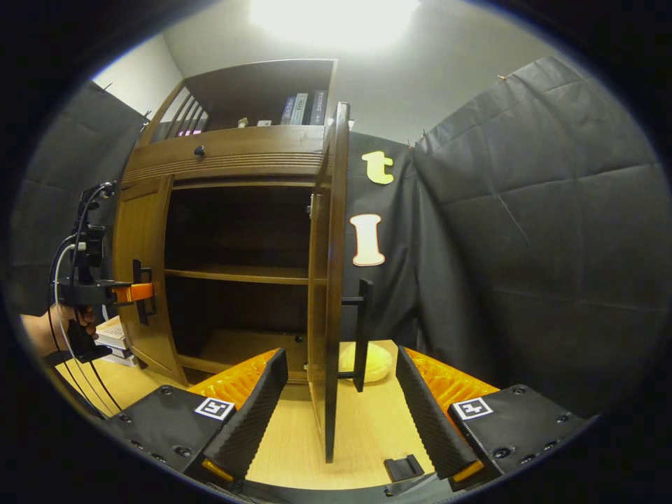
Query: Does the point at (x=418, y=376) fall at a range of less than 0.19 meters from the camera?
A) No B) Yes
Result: B
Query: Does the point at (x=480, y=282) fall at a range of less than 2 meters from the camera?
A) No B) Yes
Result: B
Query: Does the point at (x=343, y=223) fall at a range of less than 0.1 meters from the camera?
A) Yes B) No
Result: B
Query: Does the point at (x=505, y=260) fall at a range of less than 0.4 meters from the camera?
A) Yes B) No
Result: B
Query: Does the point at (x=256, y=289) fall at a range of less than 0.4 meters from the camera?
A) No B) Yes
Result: A
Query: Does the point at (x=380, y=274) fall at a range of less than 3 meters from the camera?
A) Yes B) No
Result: A
